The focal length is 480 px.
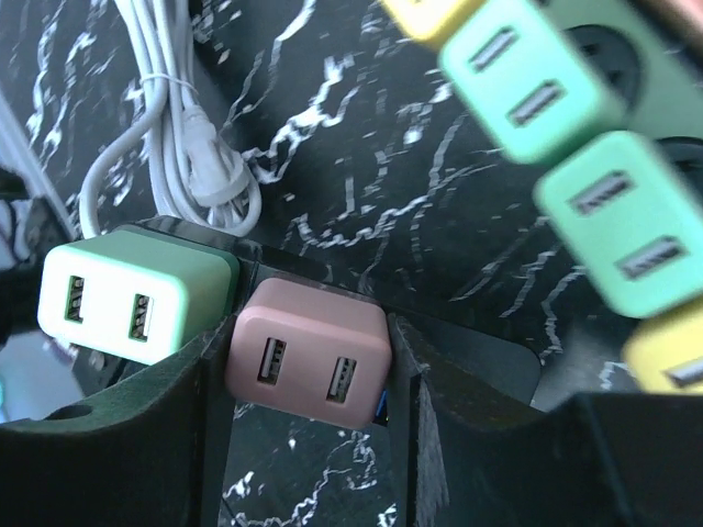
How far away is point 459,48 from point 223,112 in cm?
20.1

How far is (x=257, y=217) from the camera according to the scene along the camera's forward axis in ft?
0.86

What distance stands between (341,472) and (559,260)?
0.566 feet

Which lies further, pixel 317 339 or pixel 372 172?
pixel 372 172

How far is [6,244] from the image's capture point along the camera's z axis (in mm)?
516

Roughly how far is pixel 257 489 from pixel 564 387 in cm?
22.3

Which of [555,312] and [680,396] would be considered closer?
[680,396]

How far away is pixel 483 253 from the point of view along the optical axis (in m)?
0.21

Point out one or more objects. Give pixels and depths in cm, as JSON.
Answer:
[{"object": "pink plug", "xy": [305, 350], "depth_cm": 11.6}]

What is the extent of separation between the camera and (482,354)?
0.16m

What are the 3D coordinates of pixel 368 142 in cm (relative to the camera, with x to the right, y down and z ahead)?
(0.8, -5.9, 23.3)

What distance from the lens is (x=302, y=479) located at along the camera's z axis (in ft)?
0.96

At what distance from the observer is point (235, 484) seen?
0.34 metres

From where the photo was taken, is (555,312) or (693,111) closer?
(693,111)

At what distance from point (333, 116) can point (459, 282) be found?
105 millimetres

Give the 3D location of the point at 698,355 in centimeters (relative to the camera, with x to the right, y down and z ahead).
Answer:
(7.4, 2.0, 10.3)

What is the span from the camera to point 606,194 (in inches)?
4.32

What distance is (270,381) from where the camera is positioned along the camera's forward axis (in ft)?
0.39
